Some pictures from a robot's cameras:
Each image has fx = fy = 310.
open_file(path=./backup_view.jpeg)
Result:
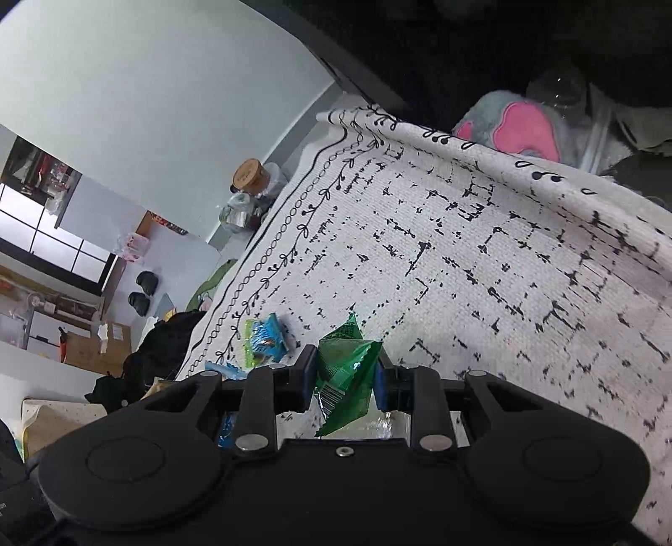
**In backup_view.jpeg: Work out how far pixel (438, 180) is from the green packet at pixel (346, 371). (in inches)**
Around 7.2 in

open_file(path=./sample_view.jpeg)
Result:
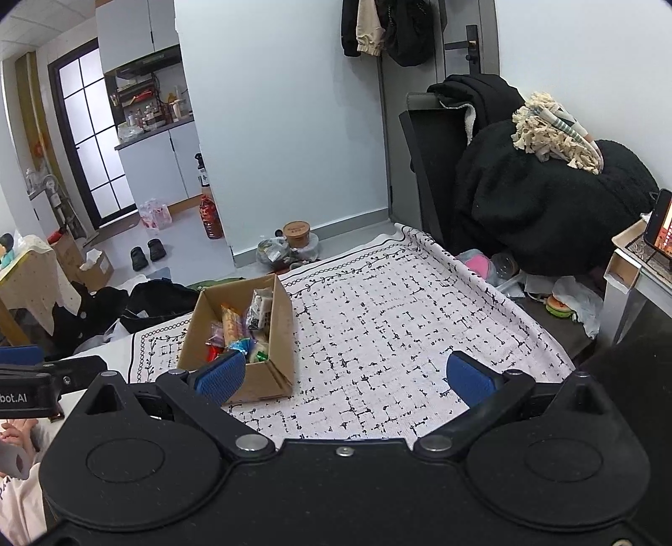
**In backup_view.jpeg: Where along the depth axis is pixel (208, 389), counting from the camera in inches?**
Around 3.1 in

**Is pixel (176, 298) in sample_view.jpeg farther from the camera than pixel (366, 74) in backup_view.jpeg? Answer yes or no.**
Yes

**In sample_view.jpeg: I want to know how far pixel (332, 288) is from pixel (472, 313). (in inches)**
Around 10.7 in

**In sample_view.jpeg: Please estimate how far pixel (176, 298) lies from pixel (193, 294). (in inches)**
Around 3.6 in

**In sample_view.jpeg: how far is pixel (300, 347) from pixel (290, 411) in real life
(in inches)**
Around 4.9 in

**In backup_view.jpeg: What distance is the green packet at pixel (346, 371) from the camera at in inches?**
Around 5.0 in

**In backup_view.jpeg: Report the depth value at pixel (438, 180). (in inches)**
Around 9.5 in

